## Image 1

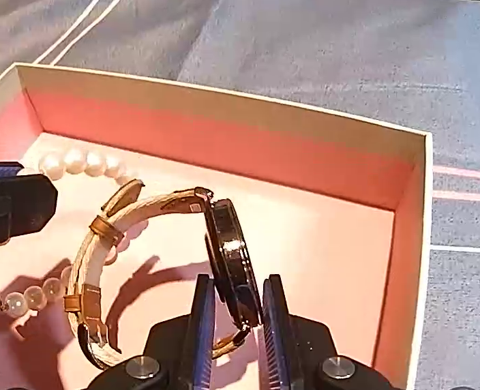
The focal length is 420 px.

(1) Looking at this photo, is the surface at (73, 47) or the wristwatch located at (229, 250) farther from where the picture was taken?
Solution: surface at (73, 47)
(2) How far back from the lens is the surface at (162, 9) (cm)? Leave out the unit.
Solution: 28.3
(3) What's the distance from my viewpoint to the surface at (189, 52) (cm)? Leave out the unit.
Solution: 25.0
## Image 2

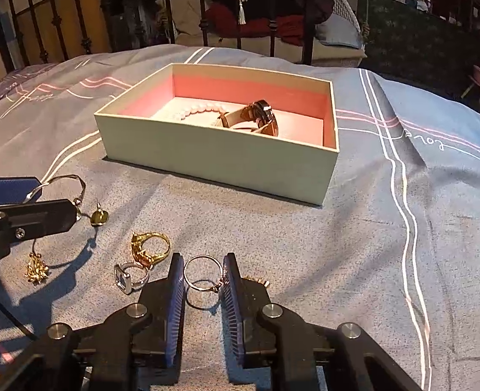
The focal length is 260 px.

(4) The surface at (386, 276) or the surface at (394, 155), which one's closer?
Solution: surface at (386, 276)
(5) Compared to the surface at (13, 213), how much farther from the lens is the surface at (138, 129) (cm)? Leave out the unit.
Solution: 10.6
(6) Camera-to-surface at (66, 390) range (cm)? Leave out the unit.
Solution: 4.2
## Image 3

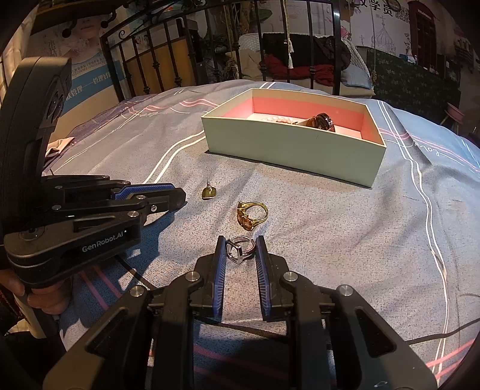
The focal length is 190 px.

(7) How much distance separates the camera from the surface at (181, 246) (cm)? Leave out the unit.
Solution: 12.8
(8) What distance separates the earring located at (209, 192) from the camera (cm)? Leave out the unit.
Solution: 16.9
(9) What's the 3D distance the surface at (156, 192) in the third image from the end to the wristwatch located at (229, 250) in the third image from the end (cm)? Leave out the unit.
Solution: 9.3
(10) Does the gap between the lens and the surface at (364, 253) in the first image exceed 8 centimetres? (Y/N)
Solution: Y
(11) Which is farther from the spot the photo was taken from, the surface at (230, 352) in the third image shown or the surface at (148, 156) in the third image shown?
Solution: surface at (148, 156) in the third image shown
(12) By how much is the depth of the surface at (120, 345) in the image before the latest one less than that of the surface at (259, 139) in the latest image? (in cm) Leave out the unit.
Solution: 12.6
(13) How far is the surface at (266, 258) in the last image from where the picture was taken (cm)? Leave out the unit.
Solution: 9.3
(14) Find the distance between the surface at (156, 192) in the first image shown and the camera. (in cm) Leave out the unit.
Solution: 19.4
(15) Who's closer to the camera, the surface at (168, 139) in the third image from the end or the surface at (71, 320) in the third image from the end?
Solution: surface at (71, 320) in the third image from the end
